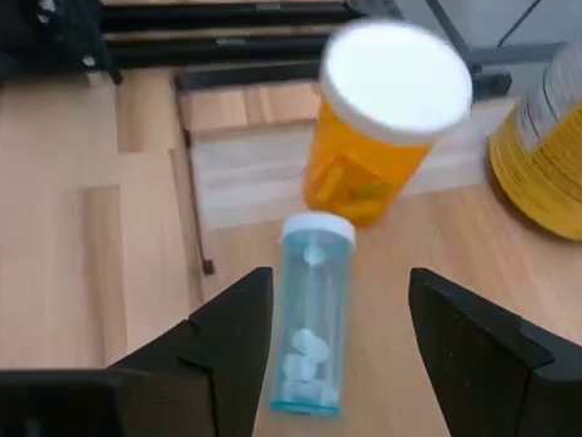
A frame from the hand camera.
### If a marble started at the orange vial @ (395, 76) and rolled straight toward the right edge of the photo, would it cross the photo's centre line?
no

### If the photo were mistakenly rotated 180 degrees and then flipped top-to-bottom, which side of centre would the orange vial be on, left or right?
left

